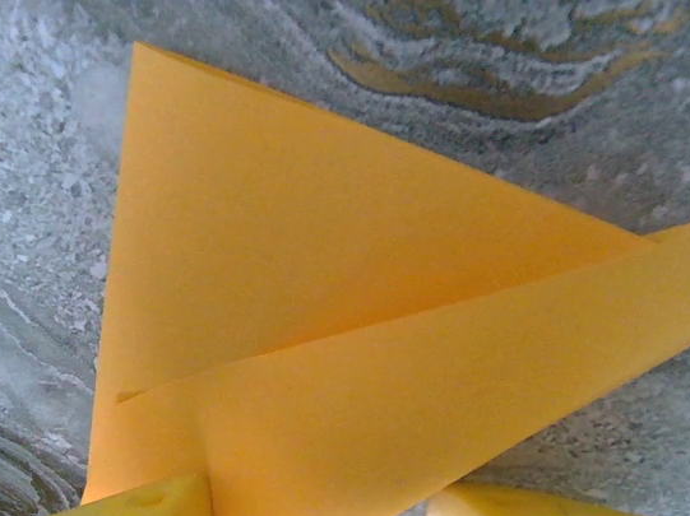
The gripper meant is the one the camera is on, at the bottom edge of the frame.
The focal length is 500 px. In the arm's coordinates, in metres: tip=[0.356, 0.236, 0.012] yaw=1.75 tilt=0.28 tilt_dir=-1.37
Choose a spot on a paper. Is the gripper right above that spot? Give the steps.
Paper: at (347, 315)
Spot straight below the gripper: (333, 494)
Offset right in the picture ≈ 0.003 m
Offset up in the picture ≈ 0.040 m
Picture right, in the arm's axes = (cos(yaw), sin(yaw)) = (cos(1.75), sin(1.75)) = (-0.178, 0.984)
Picture up, in the arm's axes = (-sin(yaw), cos(yaw)) = (-0.984, -0.178)
Move = offset right × picture right + offset up × picture up = 0.003 × (-0.178, 0.984) + 0.040 × (-0.984, -0.178) = (-0.040, -0.004) m
Goal = tip + move = (0.356, 0.236) + (-0.040, -0.004) = (0.316, 0.232) m
Length of the move = √((-0.040)² + (-0.004)²) = 0.040 m
Lined up (within 0.02 m)? 0.040 ≥ 0.02, so no
